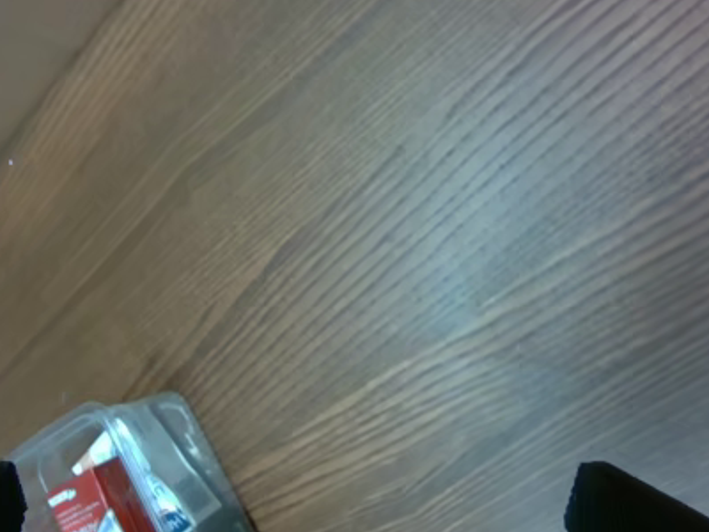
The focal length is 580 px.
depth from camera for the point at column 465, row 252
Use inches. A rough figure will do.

about 15 inches

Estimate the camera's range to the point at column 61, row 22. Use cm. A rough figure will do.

about 45 centimetres

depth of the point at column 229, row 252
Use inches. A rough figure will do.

about 17 inches

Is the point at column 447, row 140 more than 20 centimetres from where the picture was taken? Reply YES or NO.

YES

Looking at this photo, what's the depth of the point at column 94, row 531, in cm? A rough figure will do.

about 41 centimetres

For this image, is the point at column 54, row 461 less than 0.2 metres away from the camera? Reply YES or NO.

NO

